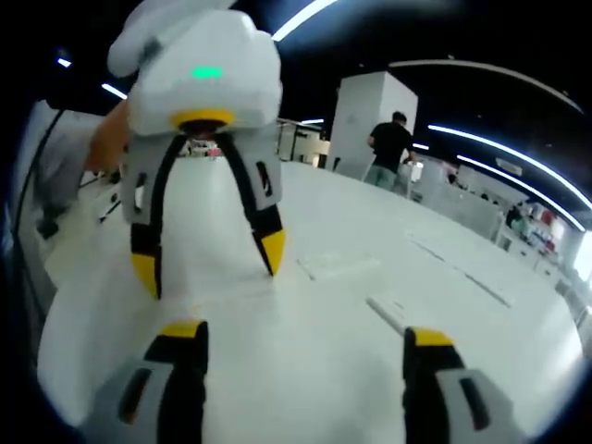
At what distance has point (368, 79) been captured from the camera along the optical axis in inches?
65.41

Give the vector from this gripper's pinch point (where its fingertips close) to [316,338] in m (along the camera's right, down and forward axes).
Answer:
(0.000, 0.023, 0.005)

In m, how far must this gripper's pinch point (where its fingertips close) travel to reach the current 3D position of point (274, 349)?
0.04

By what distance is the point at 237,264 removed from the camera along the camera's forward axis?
203 millimetres

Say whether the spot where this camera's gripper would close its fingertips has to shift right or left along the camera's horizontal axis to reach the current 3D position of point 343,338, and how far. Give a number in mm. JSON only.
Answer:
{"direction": "right", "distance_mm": 21}

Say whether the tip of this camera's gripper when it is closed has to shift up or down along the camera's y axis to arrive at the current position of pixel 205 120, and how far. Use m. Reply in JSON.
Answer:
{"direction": "up", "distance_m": 0.096}

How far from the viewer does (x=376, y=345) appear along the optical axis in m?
0.13

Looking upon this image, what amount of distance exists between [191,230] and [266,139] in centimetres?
20.0

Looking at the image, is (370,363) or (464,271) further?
(464,271)

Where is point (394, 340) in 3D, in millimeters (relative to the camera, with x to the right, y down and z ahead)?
(78, 90, 133)

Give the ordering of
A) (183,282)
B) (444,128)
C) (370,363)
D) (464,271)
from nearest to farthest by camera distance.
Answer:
(370,363) < (183,282) < (464,271) < (444,128)

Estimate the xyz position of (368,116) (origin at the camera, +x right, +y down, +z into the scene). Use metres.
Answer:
(0.740, -1.304, 1.788)

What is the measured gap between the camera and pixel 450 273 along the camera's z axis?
0.25 metres

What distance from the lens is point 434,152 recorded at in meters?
3.21

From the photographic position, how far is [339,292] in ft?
0.61

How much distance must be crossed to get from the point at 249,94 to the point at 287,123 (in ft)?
14.51

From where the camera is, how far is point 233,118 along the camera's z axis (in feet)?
0.20

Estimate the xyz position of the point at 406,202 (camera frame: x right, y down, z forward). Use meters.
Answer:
(0.481, -0.146, 0.799)

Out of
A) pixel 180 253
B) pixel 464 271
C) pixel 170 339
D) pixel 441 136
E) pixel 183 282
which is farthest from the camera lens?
pixel 441 136

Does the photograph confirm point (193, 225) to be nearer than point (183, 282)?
No

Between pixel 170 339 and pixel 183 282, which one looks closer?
pixel 170 339

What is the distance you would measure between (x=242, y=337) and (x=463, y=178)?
4515mm

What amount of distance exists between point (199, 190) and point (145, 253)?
41.2 cm

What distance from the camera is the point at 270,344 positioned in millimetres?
121

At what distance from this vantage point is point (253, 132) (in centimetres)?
11.6

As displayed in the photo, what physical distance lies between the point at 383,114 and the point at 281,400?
2.33m

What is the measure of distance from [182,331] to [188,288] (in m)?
0.09
